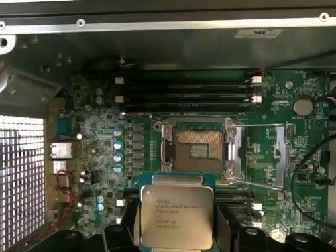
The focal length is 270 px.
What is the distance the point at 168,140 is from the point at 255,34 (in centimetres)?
14.7

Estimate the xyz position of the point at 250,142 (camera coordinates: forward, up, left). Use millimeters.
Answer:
(299, -19, -92)

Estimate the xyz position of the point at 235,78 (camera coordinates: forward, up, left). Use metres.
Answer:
(0.299, 0.053, -0.075)

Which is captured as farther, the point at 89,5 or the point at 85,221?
the point at 85,221

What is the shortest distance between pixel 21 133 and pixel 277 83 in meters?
0.27

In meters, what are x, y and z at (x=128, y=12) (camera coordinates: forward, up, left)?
(0.156, 0.066, 0.023)

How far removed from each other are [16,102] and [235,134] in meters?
0.21

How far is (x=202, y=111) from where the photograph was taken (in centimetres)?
29.7

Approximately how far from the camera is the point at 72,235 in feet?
0.33

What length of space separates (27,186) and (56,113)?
0.302ft

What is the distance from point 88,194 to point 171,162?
0.10m

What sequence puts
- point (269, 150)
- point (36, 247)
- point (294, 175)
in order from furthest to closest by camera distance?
point (269, 150)
point (294, 175)
point (36, 247)

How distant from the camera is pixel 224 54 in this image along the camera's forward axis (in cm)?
25.0

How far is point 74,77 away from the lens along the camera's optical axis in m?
0.31

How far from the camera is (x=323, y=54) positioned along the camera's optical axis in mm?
242

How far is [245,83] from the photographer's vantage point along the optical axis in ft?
0.97

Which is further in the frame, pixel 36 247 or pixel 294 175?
pixel 294 175

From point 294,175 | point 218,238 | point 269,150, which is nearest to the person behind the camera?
point 218,238

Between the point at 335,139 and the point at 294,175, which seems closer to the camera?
the point at 294,175

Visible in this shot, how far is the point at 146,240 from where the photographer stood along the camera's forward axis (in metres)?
0.14

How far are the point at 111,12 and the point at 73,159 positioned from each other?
0.626 feet

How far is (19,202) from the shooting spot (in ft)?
0.70

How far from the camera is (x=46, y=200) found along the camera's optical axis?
27.0 centimetres
